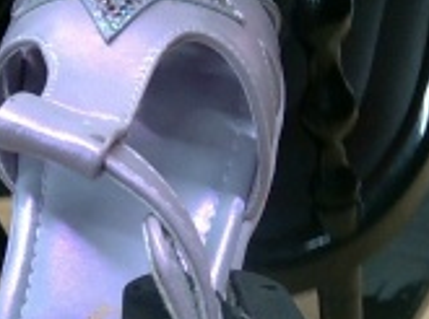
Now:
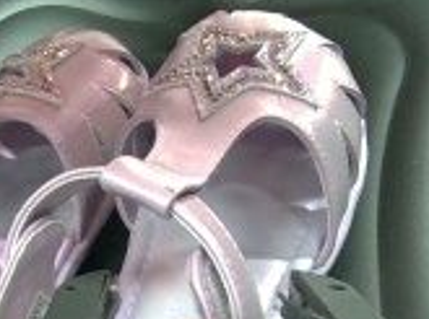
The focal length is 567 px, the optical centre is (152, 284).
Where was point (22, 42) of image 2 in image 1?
out of view
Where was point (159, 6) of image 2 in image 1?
out of view
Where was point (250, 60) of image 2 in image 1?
out of view
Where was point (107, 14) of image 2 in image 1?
out of view
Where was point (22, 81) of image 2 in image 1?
out of view
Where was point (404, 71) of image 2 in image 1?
out of view
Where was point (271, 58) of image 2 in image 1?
out of view
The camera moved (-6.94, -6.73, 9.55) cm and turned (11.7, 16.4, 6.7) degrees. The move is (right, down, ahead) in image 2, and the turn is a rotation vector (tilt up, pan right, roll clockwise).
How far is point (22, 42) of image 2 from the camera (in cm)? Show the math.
Same point in image 1: out of view, so can't triangulate
Depth by eye: about 26.7 cm
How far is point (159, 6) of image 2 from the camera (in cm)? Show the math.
Same point in image 1: out of view, so can't triangulate
Depth by eye: about 24.5 cm
